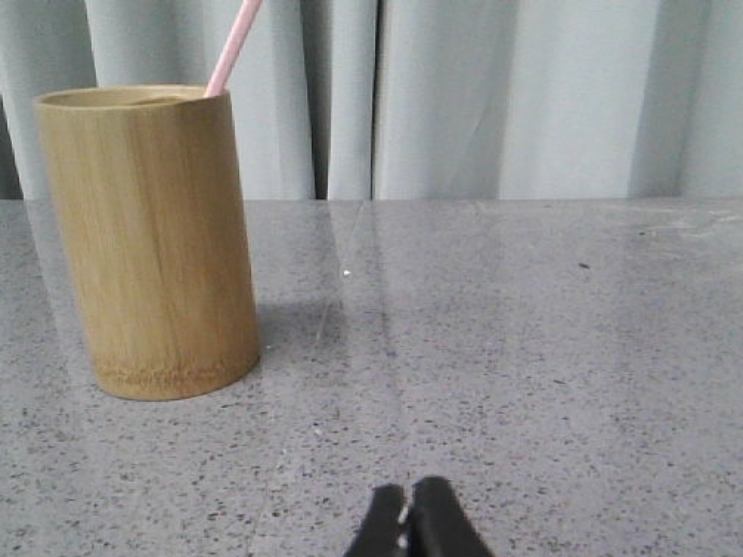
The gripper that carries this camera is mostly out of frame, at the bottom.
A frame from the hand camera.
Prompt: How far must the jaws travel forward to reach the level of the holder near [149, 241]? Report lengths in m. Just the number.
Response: 0.196

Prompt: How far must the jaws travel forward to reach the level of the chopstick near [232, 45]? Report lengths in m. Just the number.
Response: 0.237

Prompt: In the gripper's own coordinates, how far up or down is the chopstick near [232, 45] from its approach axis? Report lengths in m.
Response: 0.078 up

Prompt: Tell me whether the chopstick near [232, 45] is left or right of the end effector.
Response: left

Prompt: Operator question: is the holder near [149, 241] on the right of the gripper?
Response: no

